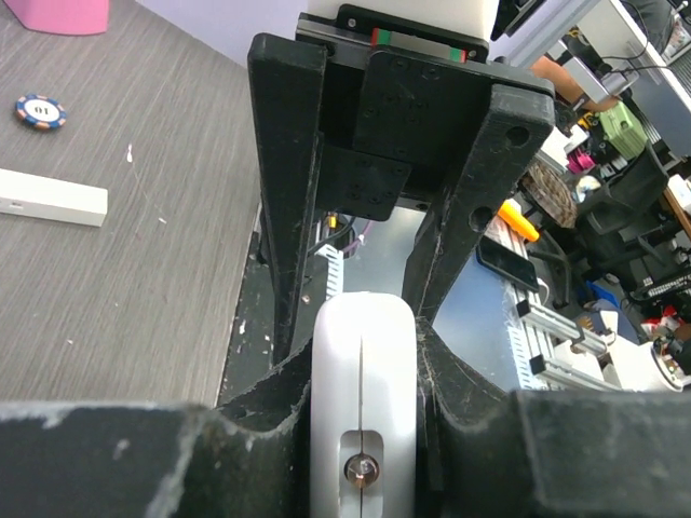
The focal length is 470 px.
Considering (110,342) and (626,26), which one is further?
(626,26)

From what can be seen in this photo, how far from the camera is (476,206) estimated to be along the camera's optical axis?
160mm

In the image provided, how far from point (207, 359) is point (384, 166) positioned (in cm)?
33.4

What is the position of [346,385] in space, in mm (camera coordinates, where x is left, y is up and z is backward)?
(0, -22, -79)

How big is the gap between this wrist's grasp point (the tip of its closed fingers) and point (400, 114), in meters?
0.069

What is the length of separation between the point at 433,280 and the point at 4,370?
0.348 meters

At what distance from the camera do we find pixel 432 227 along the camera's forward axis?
0.580 feet

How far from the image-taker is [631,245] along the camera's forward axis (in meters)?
2.728

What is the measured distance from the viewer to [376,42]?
0.474 ft

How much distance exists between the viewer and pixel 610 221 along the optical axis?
256.5 centimetres

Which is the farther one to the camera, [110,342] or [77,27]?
[77,27]

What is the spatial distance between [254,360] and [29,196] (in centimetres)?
24.3

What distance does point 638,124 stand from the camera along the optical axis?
392.6 cm

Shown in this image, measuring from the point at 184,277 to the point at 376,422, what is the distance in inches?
17.41

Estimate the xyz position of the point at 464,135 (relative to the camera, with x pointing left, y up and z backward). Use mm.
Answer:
(-41, 43, -158)

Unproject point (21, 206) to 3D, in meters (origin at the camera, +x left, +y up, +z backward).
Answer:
(0.276, 0.045, -0.419)

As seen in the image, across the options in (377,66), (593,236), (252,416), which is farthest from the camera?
(593,236)

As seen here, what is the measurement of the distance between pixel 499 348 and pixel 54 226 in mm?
614

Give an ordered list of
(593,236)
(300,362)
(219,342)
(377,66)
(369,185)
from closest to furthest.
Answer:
1. (300,362)
2. (377,66)
3. (369,185)
4. (219,342)
5. (593,236)

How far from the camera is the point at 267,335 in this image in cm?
50.6

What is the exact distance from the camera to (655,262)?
2926 mm

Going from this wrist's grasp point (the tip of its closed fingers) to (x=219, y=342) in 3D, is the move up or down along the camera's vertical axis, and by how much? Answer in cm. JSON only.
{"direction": "down", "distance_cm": 6.4}

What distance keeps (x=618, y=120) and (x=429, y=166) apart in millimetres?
4727

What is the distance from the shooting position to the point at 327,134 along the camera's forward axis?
0.578 feet

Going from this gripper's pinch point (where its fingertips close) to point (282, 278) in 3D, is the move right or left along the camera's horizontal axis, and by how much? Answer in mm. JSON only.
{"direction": "left", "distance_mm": 33}

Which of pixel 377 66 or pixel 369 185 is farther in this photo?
pixel 369 185

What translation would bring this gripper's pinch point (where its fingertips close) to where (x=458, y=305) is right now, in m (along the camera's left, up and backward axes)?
(-0.171, -0.056, -0.583)
